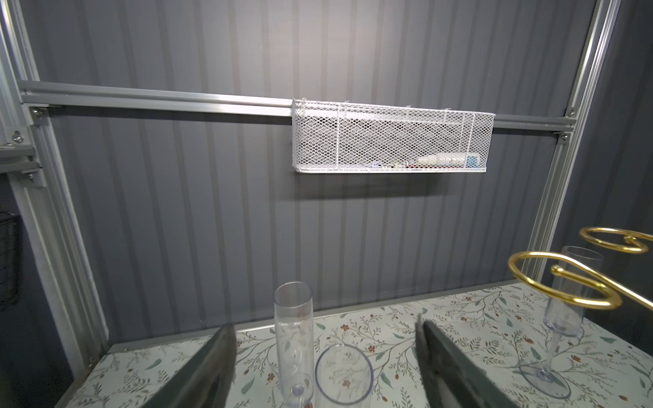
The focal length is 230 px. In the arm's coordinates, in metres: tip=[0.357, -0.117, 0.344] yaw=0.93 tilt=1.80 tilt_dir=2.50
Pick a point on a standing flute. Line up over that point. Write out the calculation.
Standing flute: at (344, 371)
Going straight down, the gripper lands: below the image
Gap right in the image: about 0.017 m
Gap up in the image: about 0.075 m
Image right, in the arm's axes = (cos(yaw), sin(yaw)) = (cos(0.93), sin(0.93)) = (0.598, 0.802)
Image up, in the arm's axes = (-sin(yaw), cos(yaw)) = (-0.802, 0.598)
Move = gap right * image right + gap up * image up = 0.017 * (0.598, 0.802) + 0.075 * (-0.802, 0.598) = (-0.050, 0.058) m
Goal = tip + move = (0.357, -0.117) + (-0.050, 0.058) = (0.307, -0.059) m
Distance to move = sqrt((-0.050)^2 + 0.058^2) = 0.077 m
Lined up before moving (within 0.02 m)? 0.077 >= 0.02, so no
